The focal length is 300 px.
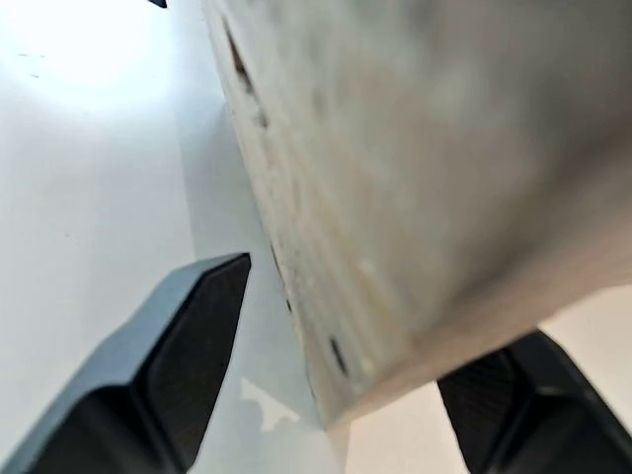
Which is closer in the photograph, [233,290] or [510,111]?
[510,111]

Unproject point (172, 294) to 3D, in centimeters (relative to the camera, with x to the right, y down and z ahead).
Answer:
(-3.2, 0.9, 6.5)

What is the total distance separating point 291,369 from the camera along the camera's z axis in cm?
12.3

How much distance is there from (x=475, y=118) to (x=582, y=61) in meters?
0.013

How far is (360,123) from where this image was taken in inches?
1.82

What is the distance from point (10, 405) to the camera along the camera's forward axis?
101 millimetres

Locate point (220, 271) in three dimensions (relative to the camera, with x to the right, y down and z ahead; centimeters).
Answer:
(-2.5, 0.5, 7.6)

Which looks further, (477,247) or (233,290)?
(233,290)

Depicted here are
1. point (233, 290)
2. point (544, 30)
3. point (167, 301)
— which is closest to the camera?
point (544, 30)

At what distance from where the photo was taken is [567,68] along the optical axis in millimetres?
35

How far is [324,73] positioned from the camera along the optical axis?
4.9cm

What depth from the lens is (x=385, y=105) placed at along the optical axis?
0.042 metres

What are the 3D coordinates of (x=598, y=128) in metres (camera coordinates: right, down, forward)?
(0.033, -0.015, 0.035)

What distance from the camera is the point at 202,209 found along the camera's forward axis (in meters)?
0.166

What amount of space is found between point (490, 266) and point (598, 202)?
1.5 centimetres

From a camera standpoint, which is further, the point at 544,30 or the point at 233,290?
the point at 233,290

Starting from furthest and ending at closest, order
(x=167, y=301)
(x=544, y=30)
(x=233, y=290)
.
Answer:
1. (x=233, y=290)
2. (x=167, y=301)
3. (x=544, y=30)

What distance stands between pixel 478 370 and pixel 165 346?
64mm

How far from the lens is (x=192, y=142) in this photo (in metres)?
0.198

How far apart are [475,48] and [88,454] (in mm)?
80

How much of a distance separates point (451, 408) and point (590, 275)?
1.84 inches

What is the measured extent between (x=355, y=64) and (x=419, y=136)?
0.014m

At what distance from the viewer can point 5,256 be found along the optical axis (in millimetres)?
132
